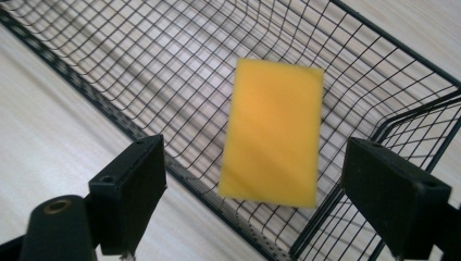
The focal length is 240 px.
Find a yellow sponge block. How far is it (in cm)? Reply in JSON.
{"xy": [271, 146], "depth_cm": 17.2}
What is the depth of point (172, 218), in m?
0.19
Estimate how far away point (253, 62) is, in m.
0.18
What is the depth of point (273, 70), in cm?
18.4
